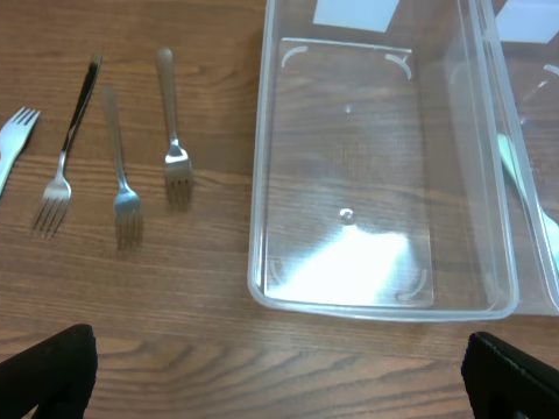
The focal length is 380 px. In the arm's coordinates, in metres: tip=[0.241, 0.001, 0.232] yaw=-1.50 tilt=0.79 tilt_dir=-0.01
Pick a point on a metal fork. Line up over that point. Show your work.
Metal fork: pixel (178, 167)
Going straight down, the gripper lands at: (255, 340)
Error right in the image ≈ -0.079 m
Error up in the image ≈ 0.157 m
Image right, in the arm's axes = (cos(yaw), sin(yaw)) = (cos(-1.50), sin(-1.50)) = (0.071, -0.997)
Image up, in the arm's axes = (-sin(yaw), cos(yaw)) = (0.997, 0.071)
Move = error right × image right + error up × image up = -0.079 × (0.071, -0.997) + 0.157 × (0.997, 0.071) = (0.151, 0.090) m
Goal = tip + move = (0.241, 0.001) + (0.151, 0.090) = (0.392, 0.091) m
Length of the move = √(0.151² + 0.090²) = 0.176 m
Lined up to begin with (within 0.02 m)? 0.176 ≥ 0.02, so no
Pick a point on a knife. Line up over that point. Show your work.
Knife: pixel (507, 147)
Going straight down, the gripper lands at: (255, 340)
Error right in the image ≈ 0.193 m
Error up in the image ≈ 0.149 m
Image right, in the arm's axes = (cos(yaw), sin(yaw)) = (cos(-1.50), sin(-1.50)) = (0.071, -0.997)
Image up, in the arm's axes = (-sin(yaw), cos(yaw)) = (0.997, 0.071)
Move = error right × image right + error up × image up = 0.193 × (0.071, -0.997) + 0.149 × (0.997, 0.071) = (0.162, -0.182) m
Goal = tip + move = (0.241, 0.001) + (0.162, -0.182) = (0.403, -0.181) m
Length of the move = √(0.162² + (-0.182)²) = 0.244 m
Lined up to begin with (within 0.02 m)? 0.244 ≥ 0.02, so no
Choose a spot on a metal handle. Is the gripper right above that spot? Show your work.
Metal handle: pixel (165, 59)
Going straight down, the gripper lands at: (255, 340)
Error right in the image ≈ -0.106 m
Error up in the image ≈ 0.284 m
Image right, in the arm's axes = (cos(yaw), sin(yaw)) = (cos(-1.50), sin(-1.50)) = (0.071, -0.997)
Image up, in the arm's axes = (-sin(yaw), cos(yaw)) = (0.997, 0.071)
Move = error right × image right + error up × image up = -0.106 × (0.071, -0.997) + 0.284 × (0.997, 0.071) = (0.276, 0.126) m
Goal = tip + move = (0.241, 0.001) + (0.276, 0.126) = (0.517, 0.127) m
Length of the move = √(0.276² + 0.126²) = 0.303 m
Lined up (within 0.02 m)? 0.303 ≥ 0.02, so no
